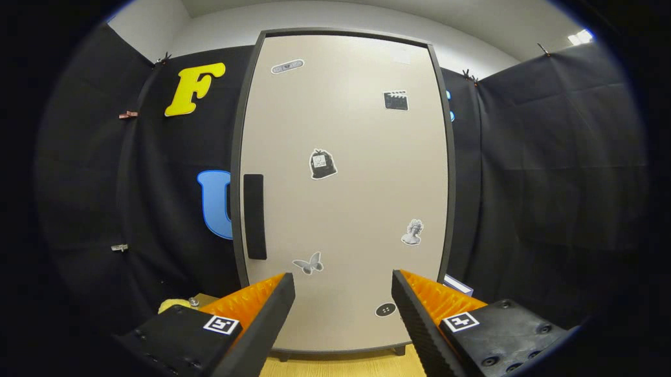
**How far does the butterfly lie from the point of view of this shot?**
12 in

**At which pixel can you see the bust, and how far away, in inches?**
(413, 233), 13 in

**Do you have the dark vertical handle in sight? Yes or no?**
Yes

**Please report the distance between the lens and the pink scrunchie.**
Pink scrunchie not found

